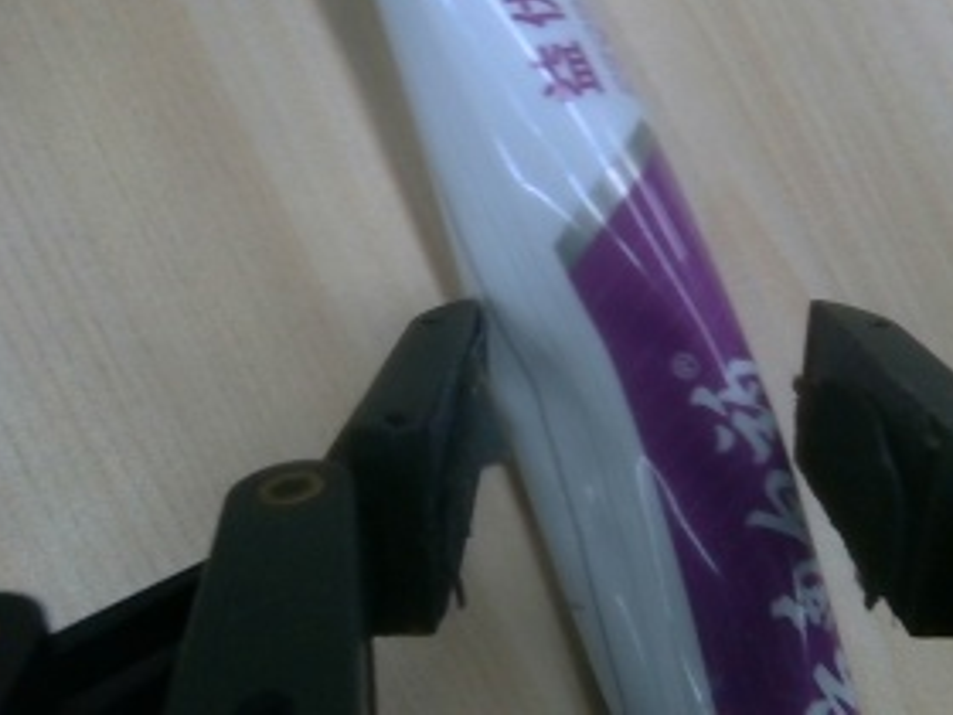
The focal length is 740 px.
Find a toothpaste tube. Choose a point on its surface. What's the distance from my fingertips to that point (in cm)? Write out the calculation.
Where the fingertips would meet: pixel (636, 349), depth ≈ 11.2 cm
Toothpaste tube: pixel (631, 400), depth ≈ 10.1 cm
Ahead = object depth - fingertip depth = 10.1 - 11.2 = -1.1 cm
Right of the fingertips ≈ -0.2 cm
Down from the fingertips ≈ 0.6 cm
Straight-line distance = sqrt(ahead^2 + right^2 + down^2) = sqrt((-1.1)^2 + (-0.2)^2 + 0.6^2) = 1.3 cm
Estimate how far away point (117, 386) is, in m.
0.112
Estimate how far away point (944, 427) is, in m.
0.068
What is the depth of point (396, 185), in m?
0.122
